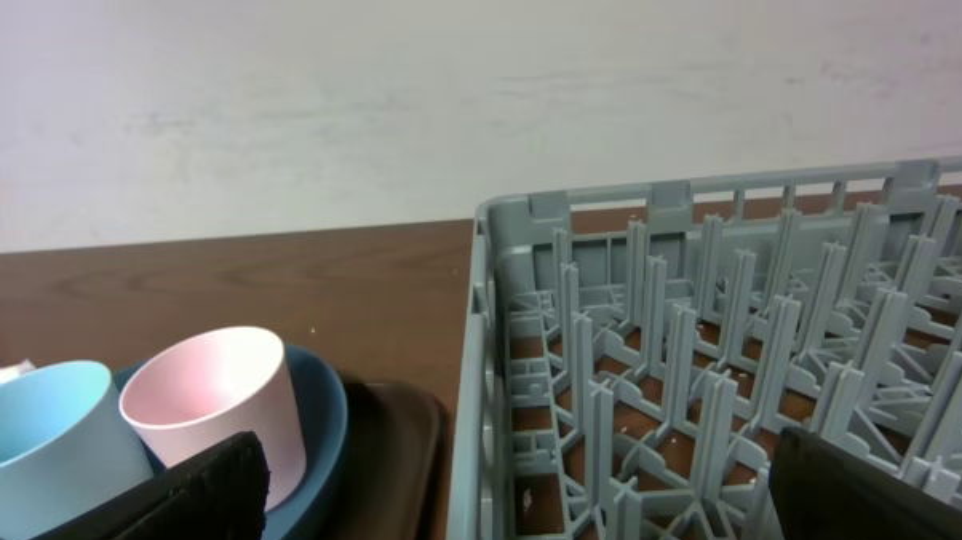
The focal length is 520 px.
How far is the light-blue cup from the end of the gripper fingers? Tell me briefly.

About 241 millimeters from the light-blue cup.

